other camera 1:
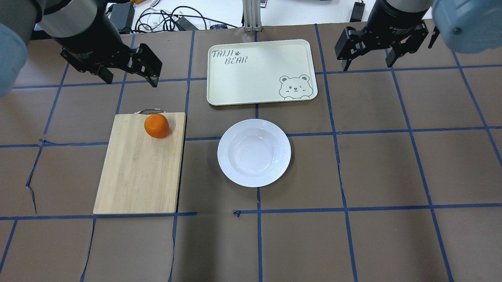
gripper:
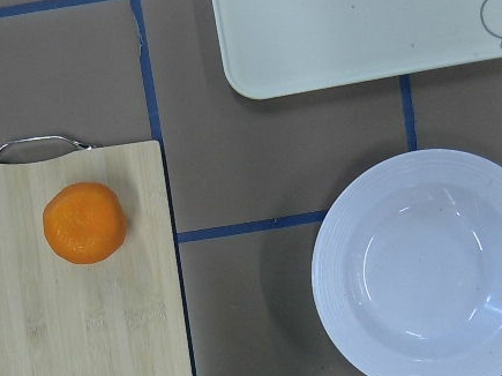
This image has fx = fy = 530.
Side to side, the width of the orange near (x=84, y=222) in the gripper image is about 7.0 centimetres.
